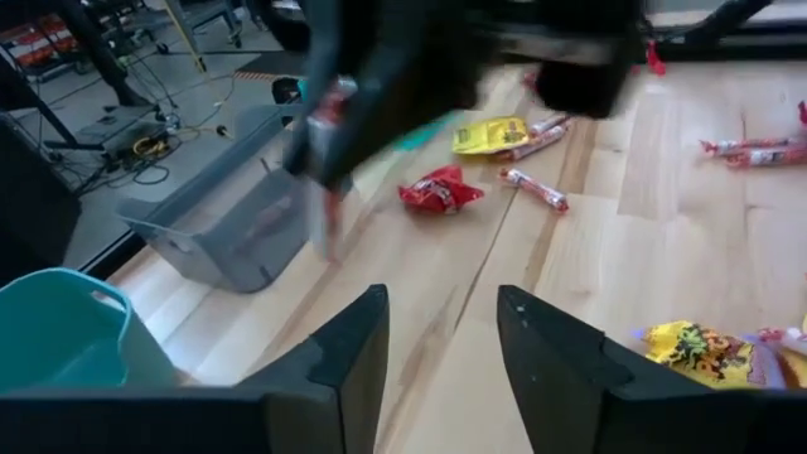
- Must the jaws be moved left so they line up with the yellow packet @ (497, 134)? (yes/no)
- no
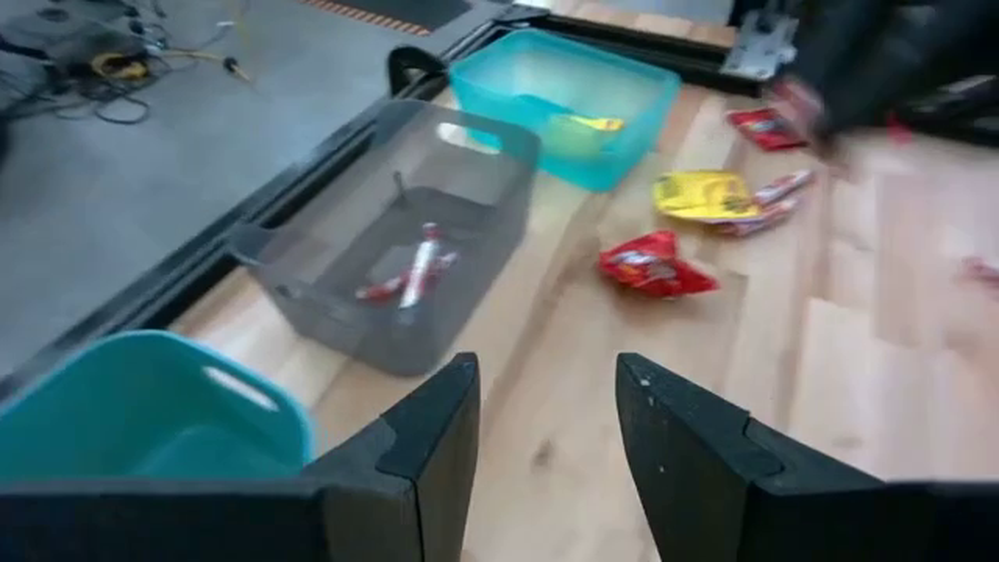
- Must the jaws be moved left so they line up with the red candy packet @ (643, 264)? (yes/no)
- no
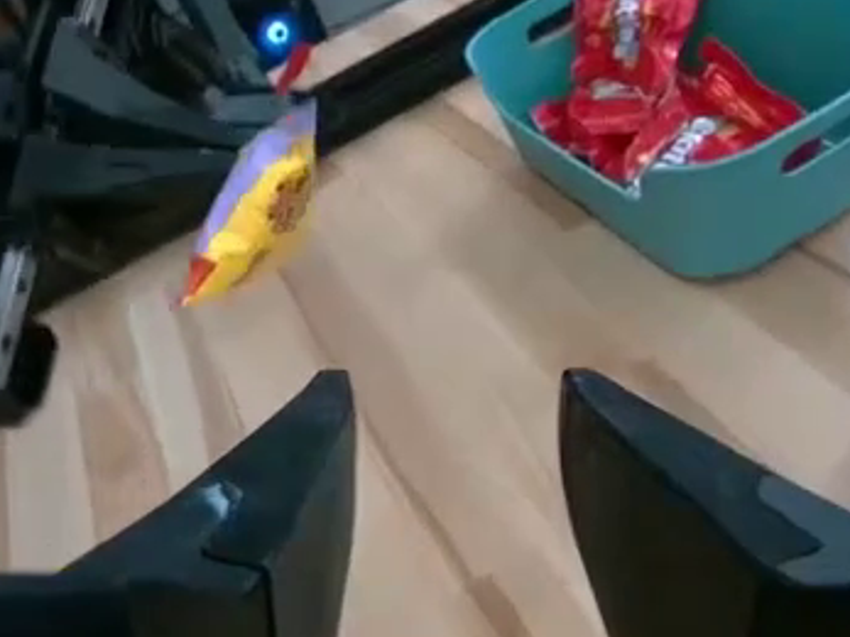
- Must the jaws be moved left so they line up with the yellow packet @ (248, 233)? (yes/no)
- yes
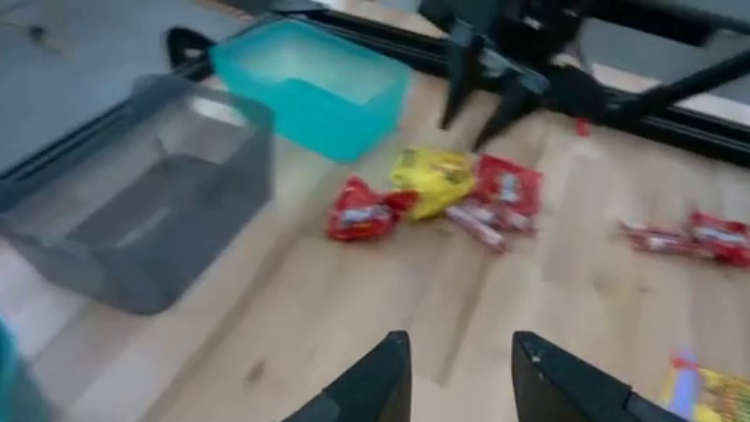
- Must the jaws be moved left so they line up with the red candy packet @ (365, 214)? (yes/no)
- yes
